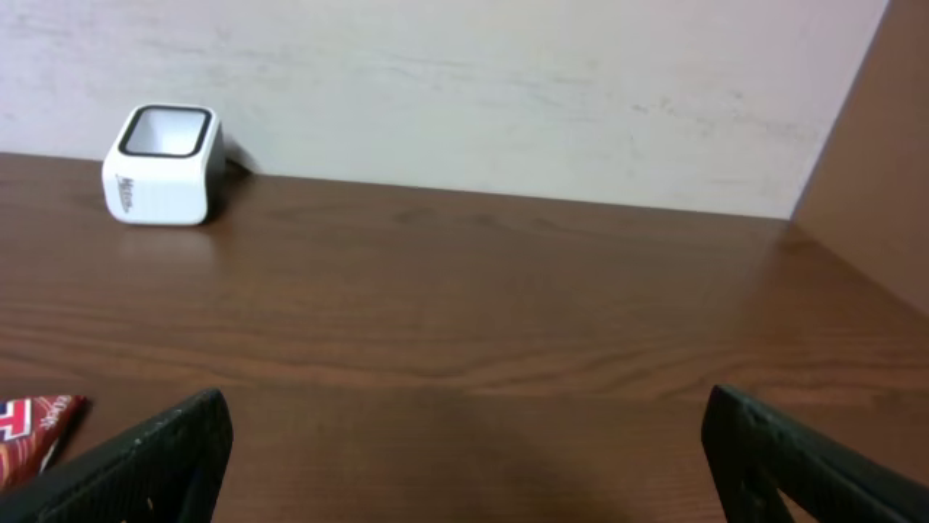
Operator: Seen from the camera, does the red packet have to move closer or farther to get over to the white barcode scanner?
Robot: farther
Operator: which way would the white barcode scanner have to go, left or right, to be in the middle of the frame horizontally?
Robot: right
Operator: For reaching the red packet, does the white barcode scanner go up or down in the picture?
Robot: down
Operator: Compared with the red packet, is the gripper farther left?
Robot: no
